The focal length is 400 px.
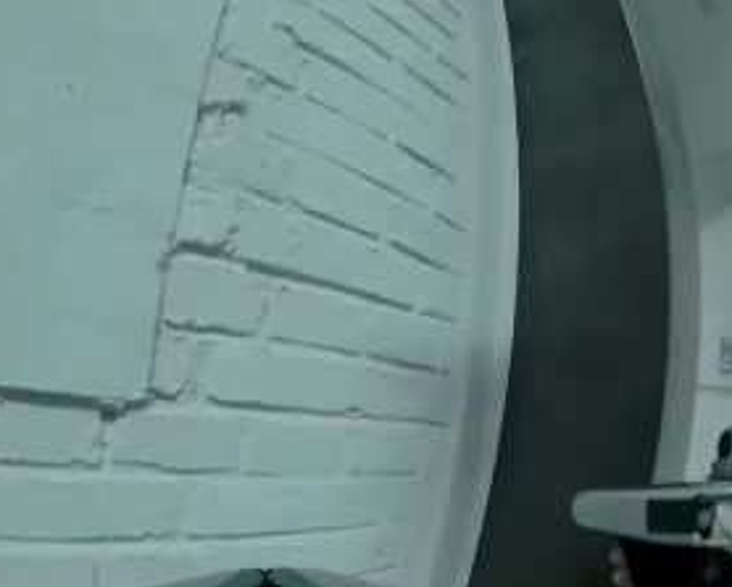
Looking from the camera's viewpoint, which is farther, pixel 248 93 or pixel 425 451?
pixel 425 451

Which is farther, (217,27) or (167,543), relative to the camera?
(217,27)

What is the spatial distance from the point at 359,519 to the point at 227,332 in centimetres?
26.0

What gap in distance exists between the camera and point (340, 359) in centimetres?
39.8

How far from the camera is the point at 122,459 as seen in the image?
0.247m

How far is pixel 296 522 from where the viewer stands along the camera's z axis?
348 mm

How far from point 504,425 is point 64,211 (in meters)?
0.550

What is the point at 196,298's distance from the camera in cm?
30.2

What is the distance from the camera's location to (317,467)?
36.9cm

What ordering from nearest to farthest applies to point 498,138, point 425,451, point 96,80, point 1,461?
point 1,461, point 96,80, point 425,451, point 498,138

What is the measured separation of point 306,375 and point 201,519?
165mm

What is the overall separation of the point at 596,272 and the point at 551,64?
13.08 inches

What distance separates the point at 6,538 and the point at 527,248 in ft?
2.182

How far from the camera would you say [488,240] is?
566 mm

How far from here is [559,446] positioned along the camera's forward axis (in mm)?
470

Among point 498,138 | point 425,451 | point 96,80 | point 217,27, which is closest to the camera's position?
point 96,80

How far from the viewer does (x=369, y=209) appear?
0.439 meters

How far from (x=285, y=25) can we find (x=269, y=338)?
1.084 ft

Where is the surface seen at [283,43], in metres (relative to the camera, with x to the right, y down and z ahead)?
(-0.071, -0.261, 0.386)

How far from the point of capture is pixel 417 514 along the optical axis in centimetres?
46.4

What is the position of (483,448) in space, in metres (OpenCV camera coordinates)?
(0.162, 0.198, 0.515)

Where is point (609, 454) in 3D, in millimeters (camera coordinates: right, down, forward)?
(289, 169, 429)

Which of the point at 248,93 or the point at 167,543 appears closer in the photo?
the point at 167,543
